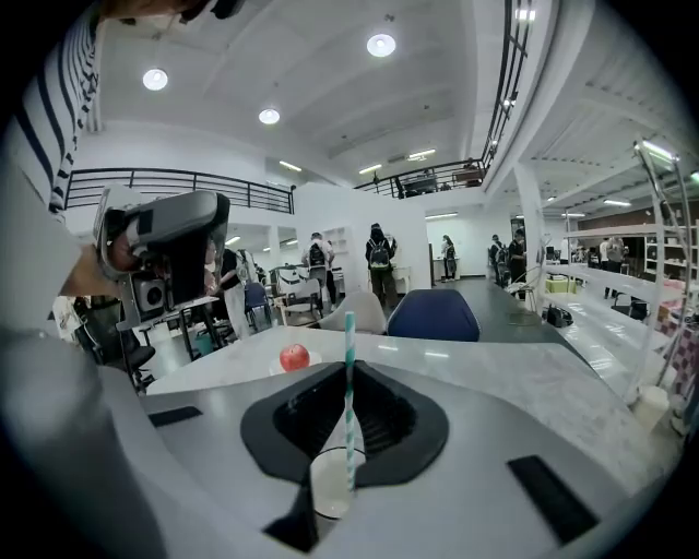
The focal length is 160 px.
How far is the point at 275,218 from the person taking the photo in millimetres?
4550

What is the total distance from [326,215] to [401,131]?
175.53 inches

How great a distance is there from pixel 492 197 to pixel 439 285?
2812mm

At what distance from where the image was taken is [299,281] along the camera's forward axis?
4318mm

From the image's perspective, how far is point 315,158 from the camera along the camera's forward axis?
5.925m

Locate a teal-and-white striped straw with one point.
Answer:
(351, 339)

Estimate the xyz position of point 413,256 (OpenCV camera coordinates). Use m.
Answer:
(1.389, -0.554, 3.522)

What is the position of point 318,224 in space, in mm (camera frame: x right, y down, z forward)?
(-946, -1639, 4588)

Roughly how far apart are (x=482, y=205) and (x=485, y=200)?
0.981m

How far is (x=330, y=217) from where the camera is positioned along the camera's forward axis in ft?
14.203

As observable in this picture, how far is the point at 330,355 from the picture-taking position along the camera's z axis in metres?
0.484

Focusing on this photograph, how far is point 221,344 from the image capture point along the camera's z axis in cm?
219.5

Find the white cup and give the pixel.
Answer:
[331,485]

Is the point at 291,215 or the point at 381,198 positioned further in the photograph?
the point at 291,215

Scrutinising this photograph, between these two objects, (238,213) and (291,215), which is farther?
(291,215)

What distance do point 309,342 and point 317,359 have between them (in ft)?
0.512

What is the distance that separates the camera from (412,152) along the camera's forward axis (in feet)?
19.067

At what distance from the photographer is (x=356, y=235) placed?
4.042 m

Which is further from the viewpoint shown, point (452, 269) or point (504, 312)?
point (452, 269)
